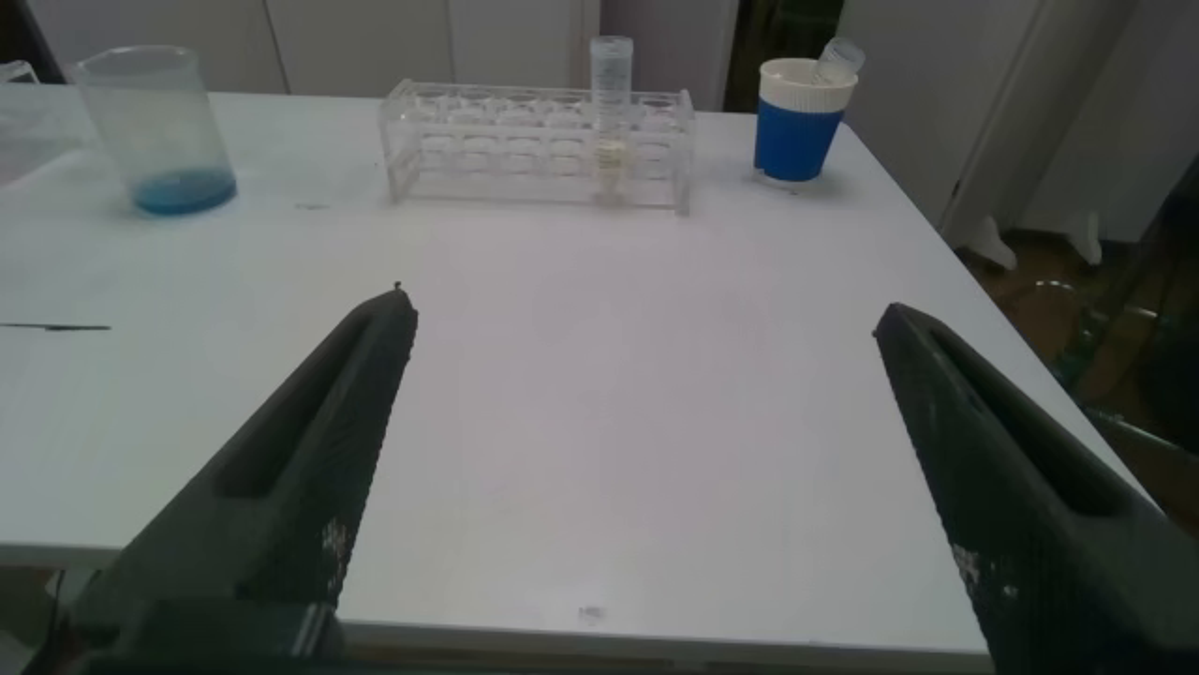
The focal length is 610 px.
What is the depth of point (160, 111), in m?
0.41
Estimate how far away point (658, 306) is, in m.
0.39
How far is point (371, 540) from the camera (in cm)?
25.5
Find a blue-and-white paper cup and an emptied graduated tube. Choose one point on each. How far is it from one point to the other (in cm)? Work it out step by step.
Blue-and-white paper cup: at (800, 105), depth ≈ 47.8 cm
Emptied graduated tube: at (609, 45), depth ≈ 43.0 cm
Offset across the image ≈ 15.4 cm
Depth offset = 47.8 - 43.0 = 4.8 cm
Total distance = sqrt(offset across the image^2 + depth offset^2) = sqrt(15.4^2 + 4.8^2) = 16.1 cm
